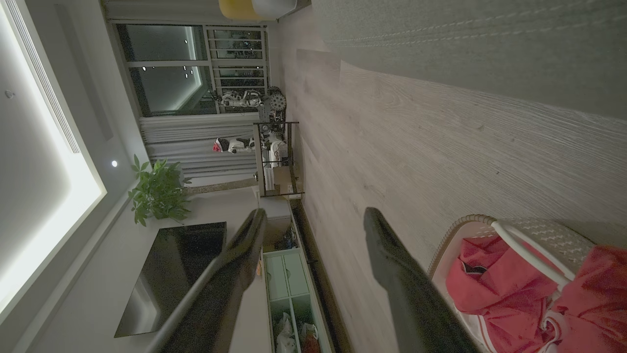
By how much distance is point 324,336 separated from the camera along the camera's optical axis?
147.2 cm

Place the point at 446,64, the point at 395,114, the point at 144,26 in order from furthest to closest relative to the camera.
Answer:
the point at 144,26 > the point at 395,114 > the point at 446,64

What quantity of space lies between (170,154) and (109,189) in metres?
0.871

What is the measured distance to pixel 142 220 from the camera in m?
2.864

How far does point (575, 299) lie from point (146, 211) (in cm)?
352.9

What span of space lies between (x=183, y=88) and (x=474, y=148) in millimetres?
4010

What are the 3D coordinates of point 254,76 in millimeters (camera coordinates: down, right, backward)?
(-1483, -874, -3655)

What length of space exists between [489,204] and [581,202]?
15.6cm

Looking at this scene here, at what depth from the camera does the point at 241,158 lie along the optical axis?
12.438ft

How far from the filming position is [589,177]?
0.328 metres

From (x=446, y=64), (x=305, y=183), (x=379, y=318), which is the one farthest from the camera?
(x=305, y=183)

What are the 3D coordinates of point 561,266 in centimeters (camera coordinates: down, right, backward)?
(10.6, 29.0, -27.7)

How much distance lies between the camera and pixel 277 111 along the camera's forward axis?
127.18 inches

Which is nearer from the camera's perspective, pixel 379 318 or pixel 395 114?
pixel 395 114

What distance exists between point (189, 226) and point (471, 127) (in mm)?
2780

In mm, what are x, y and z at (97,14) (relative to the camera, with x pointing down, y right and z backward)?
(-1892, -2532, -2735)

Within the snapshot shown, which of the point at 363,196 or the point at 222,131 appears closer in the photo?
the point at 363,196

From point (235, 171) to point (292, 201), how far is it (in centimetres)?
132.0

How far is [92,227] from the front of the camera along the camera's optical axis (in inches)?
109.52

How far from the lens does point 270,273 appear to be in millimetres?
1842

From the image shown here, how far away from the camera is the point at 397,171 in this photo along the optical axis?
0.810 m

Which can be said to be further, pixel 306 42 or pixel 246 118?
pixel 246 118

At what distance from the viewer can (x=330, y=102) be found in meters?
1.419
